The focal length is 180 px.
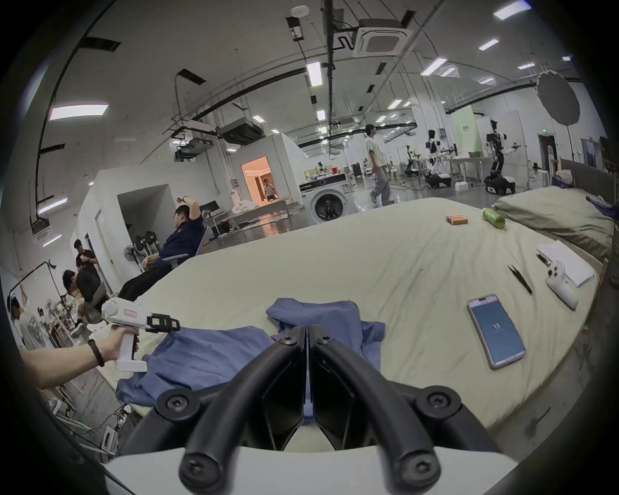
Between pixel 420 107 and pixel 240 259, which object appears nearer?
pixel 240 259

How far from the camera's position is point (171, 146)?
4.857 m

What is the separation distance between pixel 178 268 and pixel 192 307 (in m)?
0.838

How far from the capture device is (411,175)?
22.616 ft

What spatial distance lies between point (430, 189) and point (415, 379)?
513.2 centimetres

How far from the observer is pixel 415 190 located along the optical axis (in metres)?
4.240

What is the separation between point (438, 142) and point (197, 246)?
5.380 meters

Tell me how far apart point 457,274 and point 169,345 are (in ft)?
2.624

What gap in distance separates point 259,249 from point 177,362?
0.760 metres

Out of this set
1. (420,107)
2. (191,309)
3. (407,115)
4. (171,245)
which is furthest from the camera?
(407,115)

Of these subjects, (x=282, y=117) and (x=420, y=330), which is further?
(x=282, y=117)

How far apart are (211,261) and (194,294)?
0.447m

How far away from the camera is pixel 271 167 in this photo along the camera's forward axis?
21.956ft

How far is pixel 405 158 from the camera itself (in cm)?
694.2

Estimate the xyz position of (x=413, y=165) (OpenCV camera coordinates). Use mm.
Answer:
(4681, -3724, 6893)

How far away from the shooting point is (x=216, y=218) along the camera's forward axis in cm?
608.6

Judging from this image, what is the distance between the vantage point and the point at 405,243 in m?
0.580

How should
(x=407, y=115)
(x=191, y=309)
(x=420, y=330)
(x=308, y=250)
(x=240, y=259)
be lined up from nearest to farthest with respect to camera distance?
(x=420, y=330) < (x=191, y=309) < (x=308, y=250) < (x=240, y=259) < (x=407, y=115)

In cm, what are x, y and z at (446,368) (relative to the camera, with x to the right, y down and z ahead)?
(20.2, 17.7, 18.1)

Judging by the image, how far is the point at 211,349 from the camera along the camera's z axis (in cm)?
35.9

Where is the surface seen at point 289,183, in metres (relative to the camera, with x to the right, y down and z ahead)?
(-0.783, -2.507, 6.865)

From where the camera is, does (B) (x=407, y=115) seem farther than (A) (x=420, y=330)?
Yes

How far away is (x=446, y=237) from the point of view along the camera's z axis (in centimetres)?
52.6
